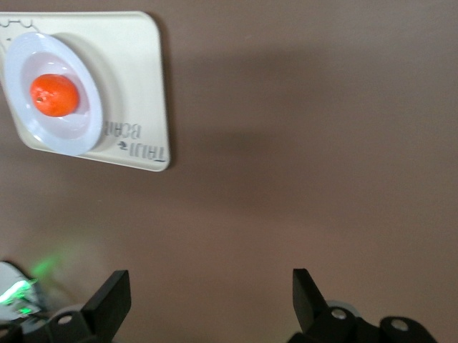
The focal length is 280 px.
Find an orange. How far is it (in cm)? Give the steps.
Pixel: (54, 94)
Edge pixels: (32, 102), (76, 87)
Span in pixels = sqrt((76 - 32)^2 + (102 - 87)^2) = 46 px
Physical span: about 7.9 cm
Distance from the camera = focal length * physical span / span in pixels = 280 * 7.9 / 46 = 48.1 cm
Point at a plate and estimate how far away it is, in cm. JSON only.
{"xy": [36, 53], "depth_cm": 51.8}
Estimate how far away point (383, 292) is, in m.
0.479
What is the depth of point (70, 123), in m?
0.563
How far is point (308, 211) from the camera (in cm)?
46.2
